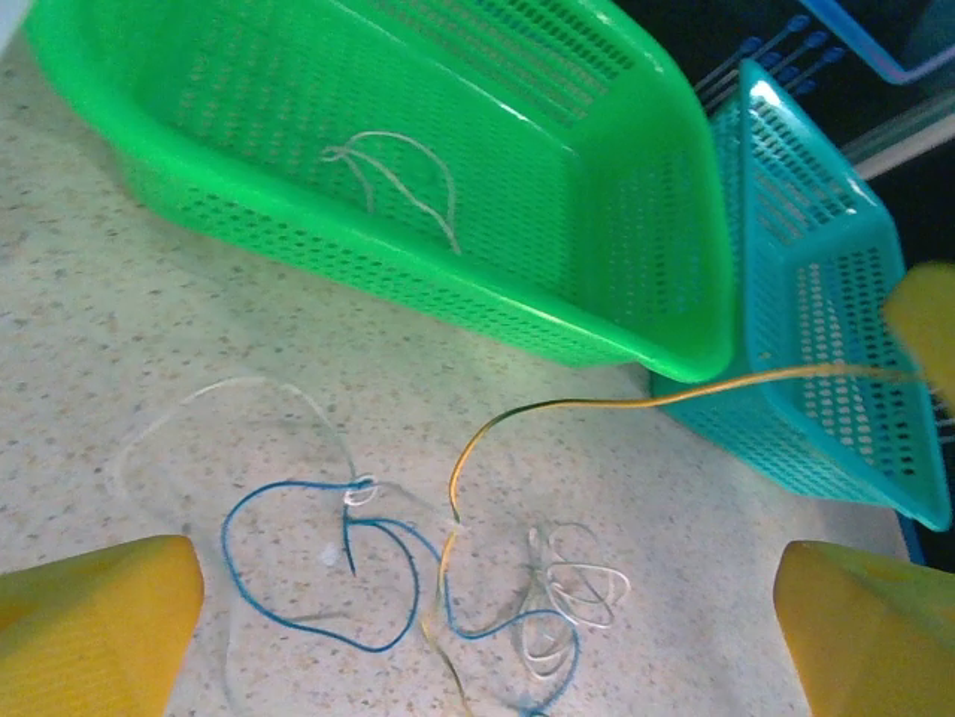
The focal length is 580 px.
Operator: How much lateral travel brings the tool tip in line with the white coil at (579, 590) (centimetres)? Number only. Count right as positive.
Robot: 5.7
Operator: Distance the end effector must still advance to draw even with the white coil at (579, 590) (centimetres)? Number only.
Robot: 17.8
